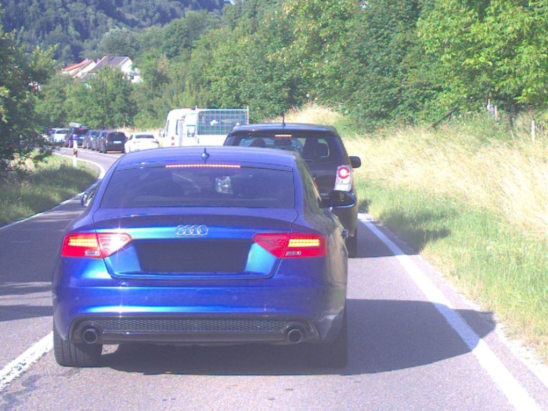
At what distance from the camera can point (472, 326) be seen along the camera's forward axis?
14.2 metres

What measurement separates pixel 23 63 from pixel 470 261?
26382mm

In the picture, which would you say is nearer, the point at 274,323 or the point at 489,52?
the point at 274,323

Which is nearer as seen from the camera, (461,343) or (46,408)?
(46,408)

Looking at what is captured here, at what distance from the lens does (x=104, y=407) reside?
33.1 feet

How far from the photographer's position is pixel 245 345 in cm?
1054

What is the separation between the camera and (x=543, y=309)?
14538 millimetres

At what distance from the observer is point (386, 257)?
22.1 meters

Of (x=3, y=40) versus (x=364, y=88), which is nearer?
(x=3, y=40)

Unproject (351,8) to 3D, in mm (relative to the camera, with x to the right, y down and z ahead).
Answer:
(3180, -8014, 75169)

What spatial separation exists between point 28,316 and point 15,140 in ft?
99.0

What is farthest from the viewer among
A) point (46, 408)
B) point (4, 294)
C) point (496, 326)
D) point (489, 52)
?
point (489, 52)

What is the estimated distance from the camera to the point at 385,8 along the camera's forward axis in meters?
70.2

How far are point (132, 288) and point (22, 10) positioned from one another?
3503 cm

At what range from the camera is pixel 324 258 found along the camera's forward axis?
1067 cm

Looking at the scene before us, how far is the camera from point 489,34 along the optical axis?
44.4 metres

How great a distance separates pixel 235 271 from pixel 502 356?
251 cm

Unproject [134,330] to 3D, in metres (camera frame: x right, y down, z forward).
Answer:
(-0.79, 0.71, 10.55)

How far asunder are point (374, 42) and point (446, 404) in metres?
60.4

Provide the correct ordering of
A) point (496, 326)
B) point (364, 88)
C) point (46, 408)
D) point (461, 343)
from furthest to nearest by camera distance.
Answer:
point (364, 88) > point (496, 326) > point (461, 343) > point (46, 408)

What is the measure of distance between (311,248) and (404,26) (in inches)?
2327

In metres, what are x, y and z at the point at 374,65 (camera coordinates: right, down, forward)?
(3.92, -5.41, 71.57)

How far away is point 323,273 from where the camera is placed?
10.6 meters
